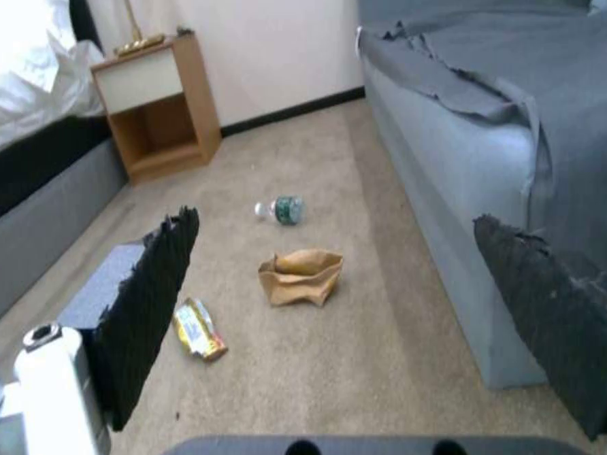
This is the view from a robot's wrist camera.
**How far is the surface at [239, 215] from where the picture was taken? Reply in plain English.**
That's 113.6 cm.

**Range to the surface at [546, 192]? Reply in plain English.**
Its depth is about 30.8 cm.

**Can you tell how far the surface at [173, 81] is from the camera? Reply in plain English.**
Looks like 148.1 cm.

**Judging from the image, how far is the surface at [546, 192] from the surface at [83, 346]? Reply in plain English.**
Around 36.6 cm.

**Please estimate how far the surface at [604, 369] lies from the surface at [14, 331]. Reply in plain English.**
125.3 cm or so.

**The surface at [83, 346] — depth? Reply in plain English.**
Maybe 6.9 cm.

